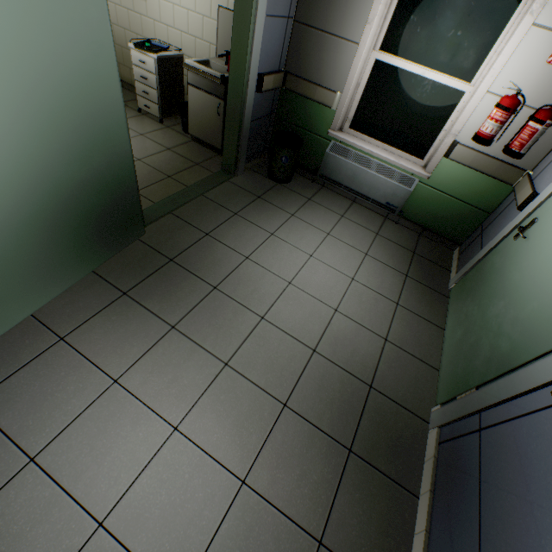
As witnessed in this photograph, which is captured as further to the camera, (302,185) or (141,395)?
(302,185)

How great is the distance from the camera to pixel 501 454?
54.0 inches

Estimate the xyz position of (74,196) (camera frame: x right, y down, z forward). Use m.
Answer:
(-1.31, -0.52, 1.80)

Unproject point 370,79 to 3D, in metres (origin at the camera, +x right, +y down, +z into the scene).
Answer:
(1.08, -2.25, 3.16)

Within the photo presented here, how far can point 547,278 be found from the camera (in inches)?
68.4

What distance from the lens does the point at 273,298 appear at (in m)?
2.49

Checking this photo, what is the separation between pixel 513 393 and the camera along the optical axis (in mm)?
1473

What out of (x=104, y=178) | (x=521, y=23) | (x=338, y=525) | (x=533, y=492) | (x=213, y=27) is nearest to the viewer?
(x=533, y=492)

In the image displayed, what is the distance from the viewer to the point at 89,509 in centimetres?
137

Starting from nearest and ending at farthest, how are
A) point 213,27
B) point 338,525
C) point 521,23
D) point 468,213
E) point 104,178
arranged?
point 338,525, point 104,178, point 521,23, point 468,213, point 213,27

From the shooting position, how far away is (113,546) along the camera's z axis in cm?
131

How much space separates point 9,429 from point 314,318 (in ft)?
6.81

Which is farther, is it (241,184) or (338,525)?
(241,184)

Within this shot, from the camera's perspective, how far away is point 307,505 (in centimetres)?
157

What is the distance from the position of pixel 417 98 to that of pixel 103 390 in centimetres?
399

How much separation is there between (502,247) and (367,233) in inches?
53.9

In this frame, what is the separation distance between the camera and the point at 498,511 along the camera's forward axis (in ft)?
4.02

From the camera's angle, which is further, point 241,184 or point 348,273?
point 241,184

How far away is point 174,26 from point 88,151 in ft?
11.0

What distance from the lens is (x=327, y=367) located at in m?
2.16

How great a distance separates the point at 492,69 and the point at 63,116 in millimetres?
3490

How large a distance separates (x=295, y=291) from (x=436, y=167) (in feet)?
7.56

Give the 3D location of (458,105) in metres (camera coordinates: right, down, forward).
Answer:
(1.92, -1.79, 2.90)
